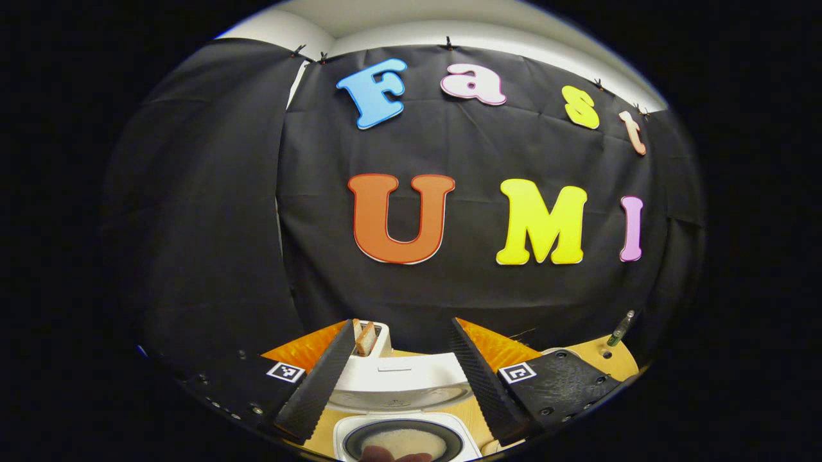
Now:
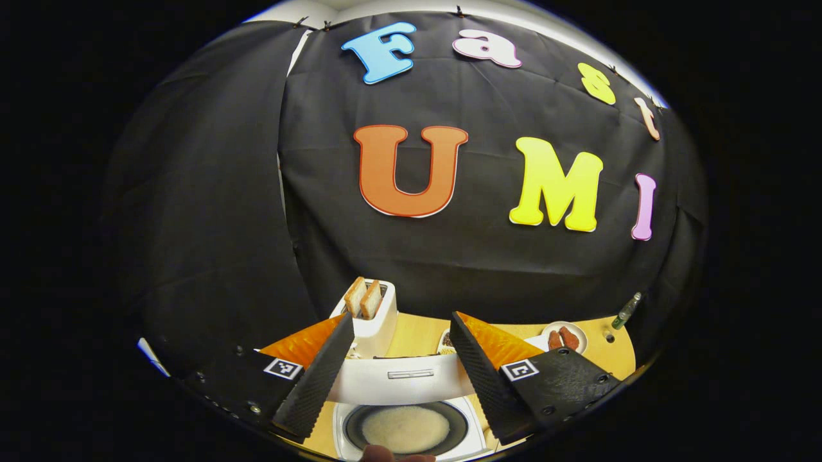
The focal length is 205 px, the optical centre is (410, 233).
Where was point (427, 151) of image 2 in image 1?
[417, 200]
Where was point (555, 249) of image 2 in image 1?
[543, 282]
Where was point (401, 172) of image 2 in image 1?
[393, 221]
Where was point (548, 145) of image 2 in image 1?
[532, 184]
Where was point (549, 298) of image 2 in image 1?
[541, 329]
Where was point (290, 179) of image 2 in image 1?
[288, 224]
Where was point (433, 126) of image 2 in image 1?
[422, 175]
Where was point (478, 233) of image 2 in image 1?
[467, 276]
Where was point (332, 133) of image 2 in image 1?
[328, 178]
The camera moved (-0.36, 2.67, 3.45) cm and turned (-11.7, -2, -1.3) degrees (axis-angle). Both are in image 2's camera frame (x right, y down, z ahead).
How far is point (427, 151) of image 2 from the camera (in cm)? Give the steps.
Same point in image 1: (417, 200)
Lens distortion: too large to triangulate
Depth by eye: about 50.3 cm
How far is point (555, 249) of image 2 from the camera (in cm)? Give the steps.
Same point in image 1: (543, 282)
Lens distortion: too large to triangulate
Depth by eye: about 51.7 cm
